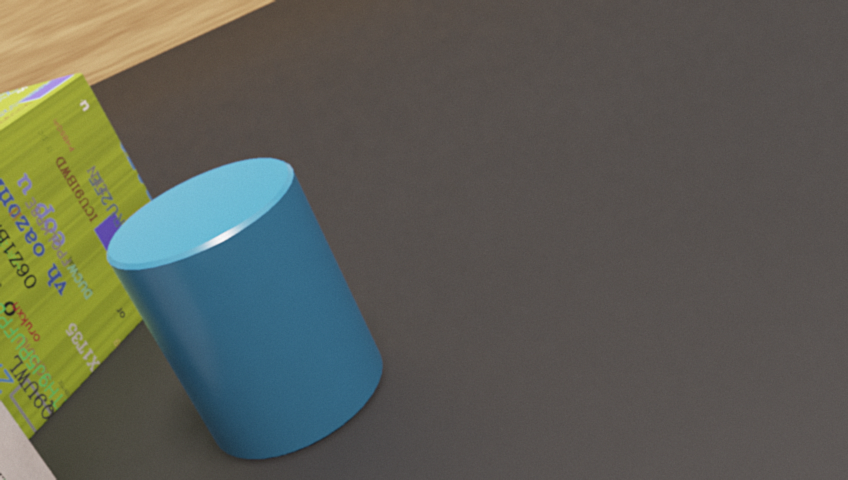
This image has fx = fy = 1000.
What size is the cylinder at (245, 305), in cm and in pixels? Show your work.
Physical span: about 8.8 cm
Endpoints: (184, 182), (314, 443)
Span in the image = sqrt((314 - 184)^2 + (443 - 182)^2) = 292 px
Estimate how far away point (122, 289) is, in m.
0.400
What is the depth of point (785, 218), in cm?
30.4
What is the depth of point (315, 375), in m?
0.285
